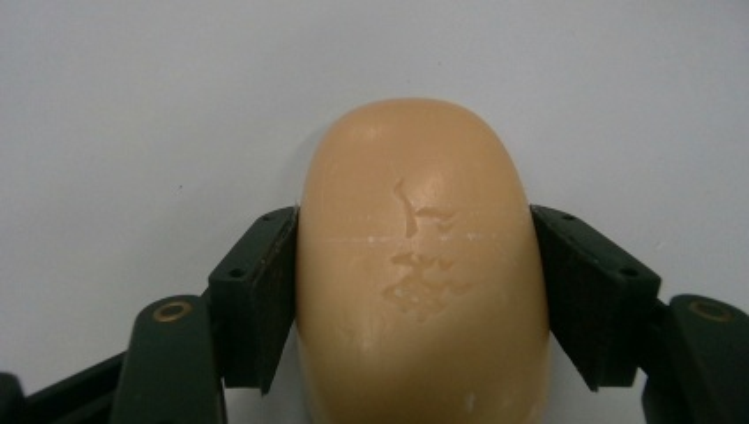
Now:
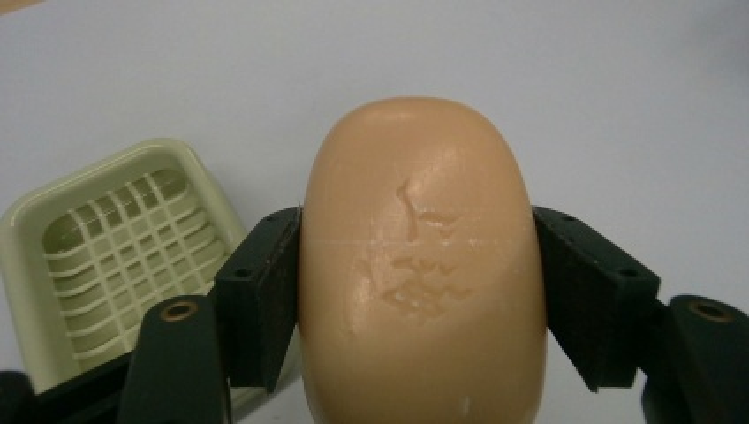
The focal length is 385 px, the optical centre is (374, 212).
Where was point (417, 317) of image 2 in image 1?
moved
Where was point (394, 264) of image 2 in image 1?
moved
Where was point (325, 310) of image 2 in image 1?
moved
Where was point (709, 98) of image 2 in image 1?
[670, 33]
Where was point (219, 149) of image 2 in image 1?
out of view
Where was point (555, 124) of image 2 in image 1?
hidden
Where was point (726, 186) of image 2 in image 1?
[706, 207]
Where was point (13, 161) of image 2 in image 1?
out of view
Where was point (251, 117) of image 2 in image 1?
out of view
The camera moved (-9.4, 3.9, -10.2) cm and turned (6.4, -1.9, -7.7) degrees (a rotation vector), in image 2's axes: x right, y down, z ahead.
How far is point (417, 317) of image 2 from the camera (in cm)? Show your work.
Match in image 1: it moved, so can't triangulate
Estimated depth ≈ 7.1 cm
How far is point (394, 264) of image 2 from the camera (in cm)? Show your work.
Match in image 1: it moved, so can't triangulate
Estimated depth ≈ 7.5 cm
